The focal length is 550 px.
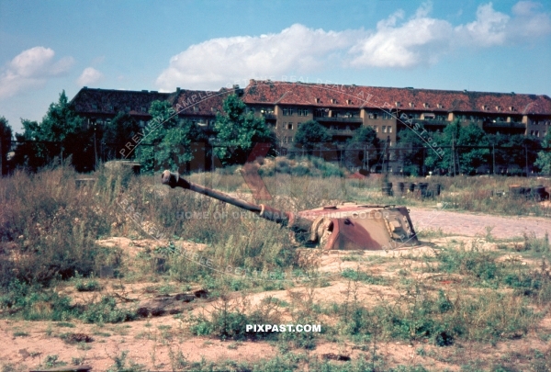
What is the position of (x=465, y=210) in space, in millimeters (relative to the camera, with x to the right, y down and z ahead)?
(6320, 826, 18172)

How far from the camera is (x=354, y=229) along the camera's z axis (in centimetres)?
951

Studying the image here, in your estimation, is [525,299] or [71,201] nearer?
[525,299]

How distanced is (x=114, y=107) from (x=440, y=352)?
43588 millimetres

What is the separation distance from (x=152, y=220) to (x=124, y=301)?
13.2 feet

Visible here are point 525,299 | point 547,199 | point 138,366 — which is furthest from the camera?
point 547,199

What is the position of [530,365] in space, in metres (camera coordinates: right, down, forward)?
(2.17, 1.53, 4.65)

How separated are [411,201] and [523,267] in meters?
12.1

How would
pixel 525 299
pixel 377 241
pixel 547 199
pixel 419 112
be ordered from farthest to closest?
pixel 419 112 > pixel 547 199 > pixel 377 241 > pixel 525 299

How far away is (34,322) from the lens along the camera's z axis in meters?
5.68

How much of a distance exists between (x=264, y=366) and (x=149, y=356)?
1011 millimetres

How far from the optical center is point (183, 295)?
6.76m

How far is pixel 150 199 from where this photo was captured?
11125mm

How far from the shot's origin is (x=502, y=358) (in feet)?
15.8

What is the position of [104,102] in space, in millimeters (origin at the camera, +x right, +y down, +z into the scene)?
(-14478, -7064, 46094)

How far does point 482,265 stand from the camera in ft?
26.2

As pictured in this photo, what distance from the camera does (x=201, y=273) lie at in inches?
309

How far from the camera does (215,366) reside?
14.6 ft

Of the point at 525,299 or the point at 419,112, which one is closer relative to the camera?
the point at 525,299

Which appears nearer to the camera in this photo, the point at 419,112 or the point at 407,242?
the point at 407,242

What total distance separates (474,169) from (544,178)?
44.0 feet

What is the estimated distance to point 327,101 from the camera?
1658 inches

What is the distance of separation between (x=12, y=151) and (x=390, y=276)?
1544cm
